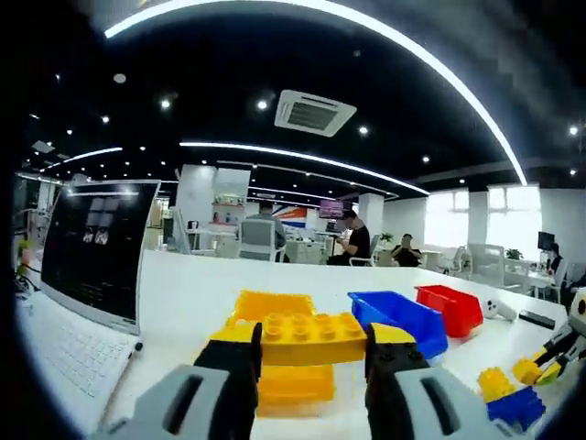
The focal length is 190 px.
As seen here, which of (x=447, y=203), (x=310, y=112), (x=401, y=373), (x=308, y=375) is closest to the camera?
(x=401, y=373)

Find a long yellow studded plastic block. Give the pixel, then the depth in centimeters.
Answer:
(313, 337), 10.4 centimeters

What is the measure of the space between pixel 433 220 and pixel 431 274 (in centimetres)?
464.1

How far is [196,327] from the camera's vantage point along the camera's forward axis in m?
0.273

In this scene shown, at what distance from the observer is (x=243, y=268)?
0.768 metres

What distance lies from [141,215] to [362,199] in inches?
240.06

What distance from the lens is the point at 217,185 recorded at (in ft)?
11.835

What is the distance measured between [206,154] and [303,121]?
9.108ft

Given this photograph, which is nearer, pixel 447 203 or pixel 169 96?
pixel 169 96

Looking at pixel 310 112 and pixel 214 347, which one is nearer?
pixel 214 347

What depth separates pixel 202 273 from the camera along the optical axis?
60.1 cm

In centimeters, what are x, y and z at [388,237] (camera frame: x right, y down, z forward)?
(199.1, 3.8, 438.9)

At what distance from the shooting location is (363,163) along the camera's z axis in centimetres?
412.4

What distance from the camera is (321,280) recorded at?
2.414 ft

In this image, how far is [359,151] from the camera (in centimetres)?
355.0

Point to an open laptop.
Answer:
(92,275)

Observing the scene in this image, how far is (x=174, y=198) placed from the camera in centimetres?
394.1

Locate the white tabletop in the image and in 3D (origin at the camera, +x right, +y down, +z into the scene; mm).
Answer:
(196,293), at (-278, 145, 418)

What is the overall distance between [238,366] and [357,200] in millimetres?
6272

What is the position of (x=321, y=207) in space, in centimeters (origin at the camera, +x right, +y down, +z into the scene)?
(28.5, -52.2, 350.6)
